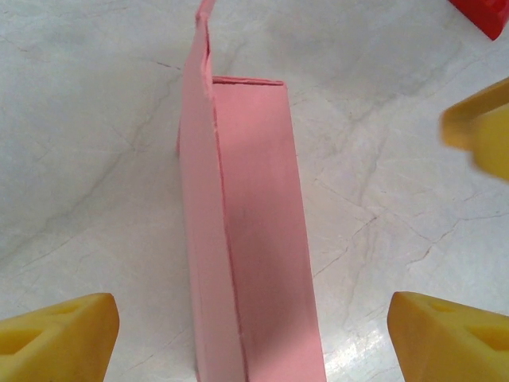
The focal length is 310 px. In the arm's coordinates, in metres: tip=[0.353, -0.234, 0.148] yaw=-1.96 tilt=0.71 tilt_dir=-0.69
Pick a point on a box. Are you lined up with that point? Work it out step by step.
Box: pixel (255, 239)
Going straight down, the gripper lands at: (240, 303)
Offset right in the picture ≈ 0.006 m
Offset up in the picture ≈ 0.022 m
Picture right, in the arm's axes = (cos(yaw), sin(yaw)) = (cos(-1.96), sin(-1.96)) = (-0.379, -0.925)
Picture up, in the arm's axes = (-sin(yaw), cos(yaw)) = (0.925, -0.379)
Move = offset right * picture right + offset up * picture up = 0.006 * (-0.379, -0.925) + 0.022 * (0.925, -0.379) = (0.018, -0.014) m
New position = tip + move = (0.353, -0.234) + (0.018, -0.014) = (0.371, -0.248) m
Length of the move = sqrt(0.018^2 + (-0.014)^2) = 0.023 m
Lined up (within 0.02 m)? 0.023 >= 0.02, so no
